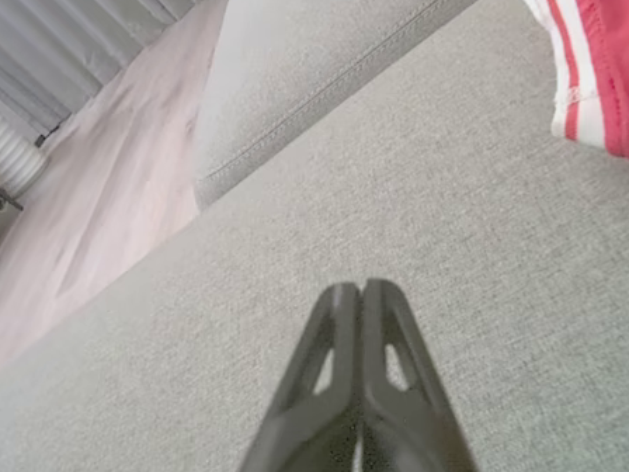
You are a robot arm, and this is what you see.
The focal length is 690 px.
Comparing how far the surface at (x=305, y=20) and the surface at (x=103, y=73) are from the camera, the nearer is the surface at (x=305, y=20).
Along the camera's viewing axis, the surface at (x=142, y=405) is 32.3 cm out.
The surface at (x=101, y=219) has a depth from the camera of 213.4 cm.
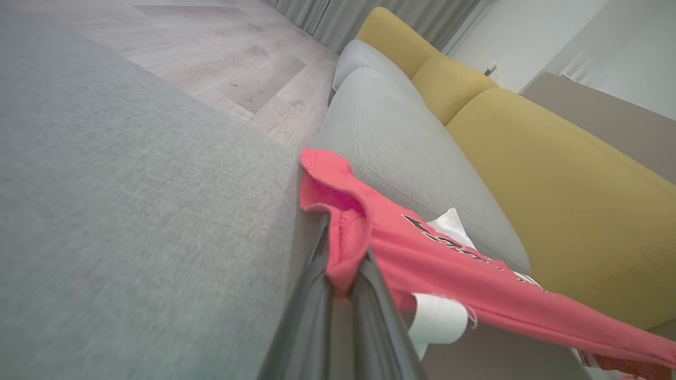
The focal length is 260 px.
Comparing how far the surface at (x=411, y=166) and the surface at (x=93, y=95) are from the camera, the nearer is the surface at (x=93, y=95).
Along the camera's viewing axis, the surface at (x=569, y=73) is 140.1 cm out.
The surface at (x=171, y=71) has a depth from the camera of 91.0 cm.
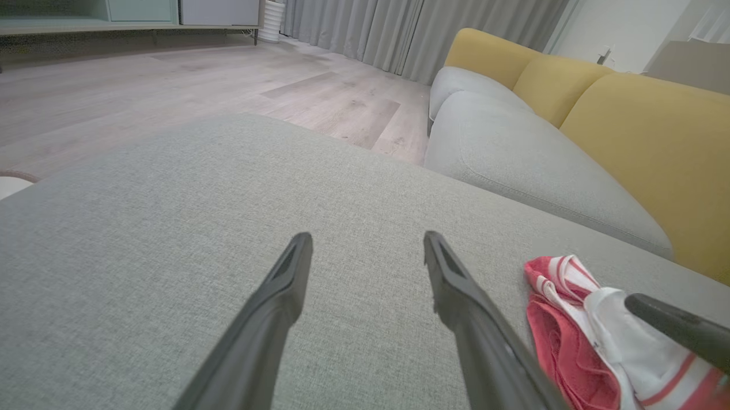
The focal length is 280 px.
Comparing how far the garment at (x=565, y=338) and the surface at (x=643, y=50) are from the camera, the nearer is the garment at (x=565, y=338).
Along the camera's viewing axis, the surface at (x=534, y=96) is 191.7 cm out.
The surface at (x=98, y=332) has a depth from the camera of 15.1 cm.
